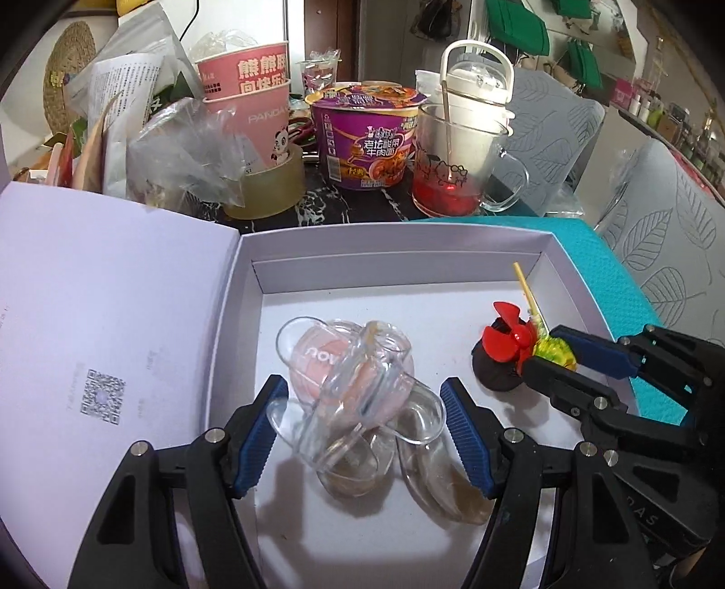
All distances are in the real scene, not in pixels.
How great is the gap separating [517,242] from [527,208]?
0.197m

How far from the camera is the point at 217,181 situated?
17.6 centimetres

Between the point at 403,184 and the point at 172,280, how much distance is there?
0.277 metres

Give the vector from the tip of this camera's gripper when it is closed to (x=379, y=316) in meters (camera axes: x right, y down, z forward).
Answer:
(0.013, -0.028, 0.054)

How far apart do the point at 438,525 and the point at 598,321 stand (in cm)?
15.6

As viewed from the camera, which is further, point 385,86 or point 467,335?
point 385,86

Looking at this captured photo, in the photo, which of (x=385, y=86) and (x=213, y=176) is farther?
(x=385, y=86)

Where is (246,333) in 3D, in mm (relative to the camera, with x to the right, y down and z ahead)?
(-66, 16, 152)

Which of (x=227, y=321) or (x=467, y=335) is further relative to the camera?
(x=467, y=335)

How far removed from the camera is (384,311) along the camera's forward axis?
0.188 metres

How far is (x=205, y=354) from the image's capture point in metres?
0.103

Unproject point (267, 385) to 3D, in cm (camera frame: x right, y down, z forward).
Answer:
(-3.7, 3.1, 10.3)

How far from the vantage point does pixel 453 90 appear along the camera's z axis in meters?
0.240

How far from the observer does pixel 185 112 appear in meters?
0.111

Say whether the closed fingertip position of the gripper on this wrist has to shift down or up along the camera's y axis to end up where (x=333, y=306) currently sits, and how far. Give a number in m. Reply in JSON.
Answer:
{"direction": "up", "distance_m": 0.035}

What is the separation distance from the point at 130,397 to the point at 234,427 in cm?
4.7

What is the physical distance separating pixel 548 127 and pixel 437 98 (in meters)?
0.356

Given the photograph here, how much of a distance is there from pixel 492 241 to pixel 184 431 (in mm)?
203

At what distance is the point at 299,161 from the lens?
268 millimetres

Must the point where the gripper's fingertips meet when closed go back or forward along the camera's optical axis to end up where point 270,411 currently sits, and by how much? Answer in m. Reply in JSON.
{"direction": "back", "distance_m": 0.041}

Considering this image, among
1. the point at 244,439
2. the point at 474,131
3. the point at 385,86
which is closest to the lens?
the point at 244,439

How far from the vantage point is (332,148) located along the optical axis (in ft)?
0.849

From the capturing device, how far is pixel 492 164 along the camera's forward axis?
0.213 metres

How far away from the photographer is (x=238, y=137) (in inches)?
7.47

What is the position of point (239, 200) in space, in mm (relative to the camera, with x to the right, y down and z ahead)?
(-97, -85, 196)

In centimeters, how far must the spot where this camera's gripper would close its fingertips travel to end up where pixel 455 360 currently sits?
7.2

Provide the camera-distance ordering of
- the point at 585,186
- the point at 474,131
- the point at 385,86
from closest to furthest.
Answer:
the point at 474,131 → the point at 385,86 → the point at 585,186
